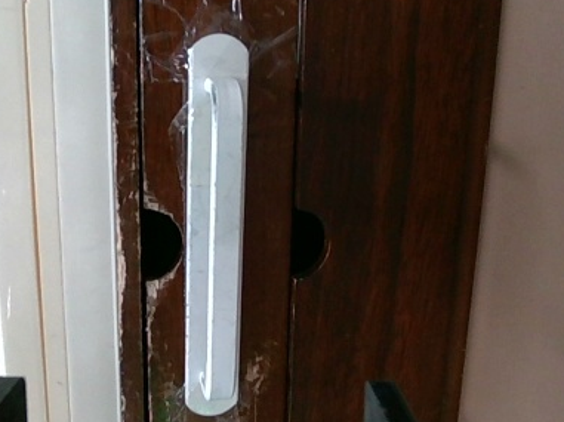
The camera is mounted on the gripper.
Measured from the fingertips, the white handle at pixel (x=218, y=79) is 148mm away.
